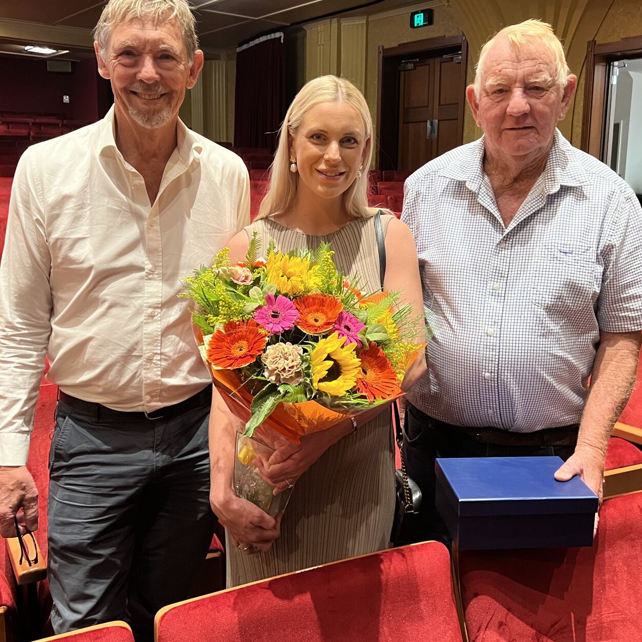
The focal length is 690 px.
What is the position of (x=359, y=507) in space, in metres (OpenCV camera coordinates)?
(0.07, 0.33, 1.21)

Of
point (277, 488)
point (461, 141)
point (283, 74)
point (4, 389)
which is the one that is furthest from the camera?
point (283, 74)

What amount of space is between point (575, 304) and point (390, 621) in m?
0.67

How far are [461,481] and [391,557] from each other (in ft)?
0.54

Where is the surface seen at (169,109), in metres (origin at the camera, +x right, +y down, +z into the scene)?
(-0.28, -0.39, 1.27)

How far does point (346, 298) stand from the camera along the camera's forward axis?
3.10ft

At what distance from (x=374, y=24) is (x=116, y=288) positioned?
857 cm

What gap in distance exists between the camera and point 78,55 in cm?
1342

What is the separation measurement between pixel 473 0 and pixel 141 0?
19.4 feet

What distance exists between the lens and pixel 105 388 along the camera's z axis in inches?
50.7

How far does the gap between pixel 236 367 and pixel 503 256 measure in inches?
27.6

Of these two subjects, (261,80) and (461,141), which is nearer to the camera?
(461,141)

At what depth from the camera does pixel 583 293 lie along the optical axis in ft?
4.30

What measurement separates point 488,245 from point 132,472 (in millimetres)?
811

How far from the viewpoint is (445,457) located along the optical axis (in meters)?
1.40

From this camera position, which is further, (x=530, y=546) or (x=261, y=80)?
(x=261, y=80)

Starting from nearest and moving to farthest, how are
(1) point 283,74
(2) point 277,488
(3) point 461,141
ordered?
(2) point 277,488 < (3) point 461,141 < (1) point 283,74

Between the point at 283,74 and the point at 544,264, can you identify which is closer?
the point at 544,264

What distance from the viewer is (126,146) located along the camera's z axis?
4.32ft

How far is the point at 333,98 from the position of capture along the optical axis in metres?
1.18

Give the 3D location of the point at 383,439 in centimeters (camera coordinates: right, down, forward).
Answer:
(11, 21, 124)

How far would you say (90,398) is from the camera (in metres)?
1.30

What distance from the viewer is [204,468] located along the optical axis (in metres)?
1.35
